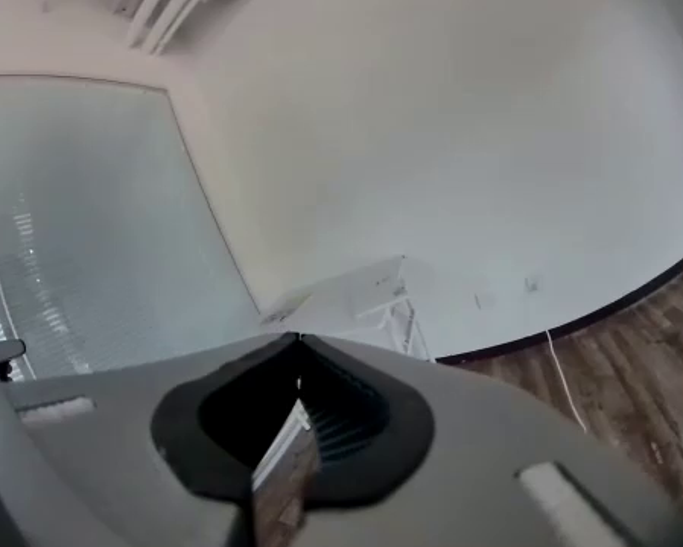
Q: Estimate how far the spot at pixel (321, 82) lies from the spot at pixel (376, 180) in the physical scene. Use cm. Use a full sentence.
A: The spot at pixel (321, 82) lies at a distance from the spot at pixel (376, 180) of about 51.5 cm.
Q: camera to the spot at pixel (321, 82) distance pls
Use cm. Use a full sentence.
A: From the viewpoint of this photo, the spot at pixel (321, 82) is 80.4 cm away.
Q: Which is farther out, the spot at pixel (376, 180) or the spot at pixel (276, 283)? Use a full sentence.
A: Comparing the spot at pixel (276, 283) and the spot at pixel (376, 180), the more distant object is the spot at pixel (276, 283).
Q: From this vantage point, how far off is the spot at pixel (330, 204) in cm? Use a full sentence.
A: The camera sees the spot at pixel (330, 204) at a depth of 105.2 cm.
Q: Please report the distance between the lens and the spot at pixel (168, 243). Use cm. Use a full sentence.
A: The distance from the camera to the spot at pixel (168, 243) is 84.8 cm.
